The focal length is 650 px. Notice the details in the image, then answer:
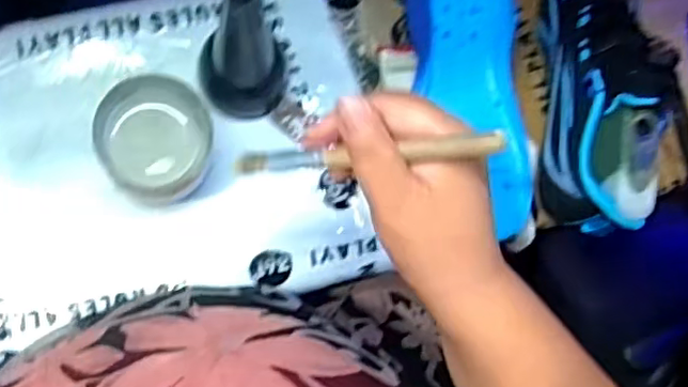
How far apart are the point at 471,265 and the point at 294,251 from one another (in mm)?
203

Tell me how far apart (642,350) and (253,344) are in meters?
0.469

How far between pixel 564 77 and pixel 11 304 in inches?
17.98

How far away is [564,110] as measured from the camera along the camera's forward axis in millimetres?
538

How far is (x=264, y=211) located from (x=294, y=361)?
0.181 meters

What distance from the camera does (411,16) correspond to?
0.550 metres

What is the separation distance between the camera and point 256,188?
1.646 ft

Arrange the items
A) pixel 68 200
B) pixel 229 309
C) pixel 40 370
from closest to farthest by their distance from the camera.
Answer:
pixel 40 370
pixel 229 309
pixel 68 200

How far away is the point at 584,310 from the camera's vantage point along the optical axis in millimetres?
672

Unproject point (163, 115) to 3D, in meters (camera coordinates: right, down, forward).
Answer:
(-0.130, -0.054, 0.462)

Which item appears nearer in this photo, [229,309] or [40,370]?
[40,370]

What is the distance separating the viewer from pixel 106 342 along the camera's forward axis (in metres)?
0.345

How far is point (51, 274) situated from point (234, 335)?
19.4 cm

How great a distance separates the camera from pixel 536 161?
0.557m

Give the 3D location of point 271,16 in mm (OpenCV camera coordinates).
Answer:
(-61, -138, 540)

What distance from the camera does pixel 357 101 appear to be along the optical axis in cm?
31.8

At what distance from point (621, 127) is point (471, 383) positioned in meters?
0.243

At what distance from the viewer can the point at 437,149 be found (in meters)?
0.323

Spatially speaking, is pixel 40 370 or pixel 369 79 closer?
pixel 40 370

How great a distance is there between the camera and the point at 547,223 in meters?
0.575

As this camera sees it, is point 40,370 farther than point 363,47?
No

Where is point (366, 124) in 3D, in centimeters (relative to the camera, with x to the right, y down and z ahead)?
(0.9, -3.1, 31.9)

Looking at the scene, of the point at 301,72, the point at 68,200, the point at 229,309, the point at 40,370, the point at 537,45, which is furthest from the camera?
the point at 537,45
